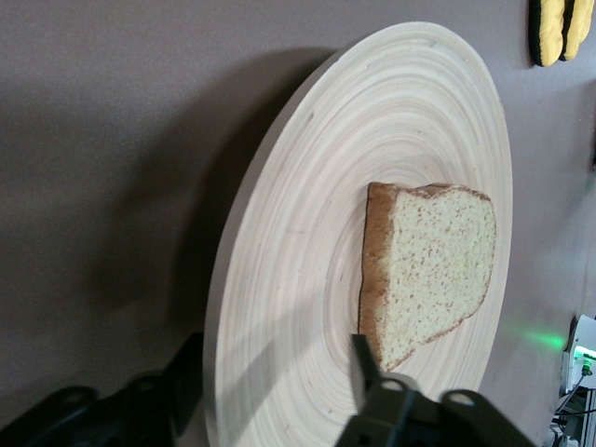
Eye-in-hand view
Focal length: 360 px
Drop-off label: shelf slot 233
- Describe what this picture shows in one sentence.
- A slice of bread sits on a round, pale plate with a ringed pattern on a grey surface, with black gripper fingers at the bottom edge.
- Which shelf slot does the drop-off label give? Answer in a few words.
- Shelf slot 233
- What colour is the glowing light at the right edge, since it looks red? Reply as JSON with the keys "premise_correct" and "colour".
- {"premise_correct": false, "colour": "green"}
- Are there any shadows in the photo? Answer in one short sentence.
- Yes, dark shadows fall to the left of the main object.
- What distance is the spot at pixel column 166, row 411 from the camera at?
- roughly 4.0 inches
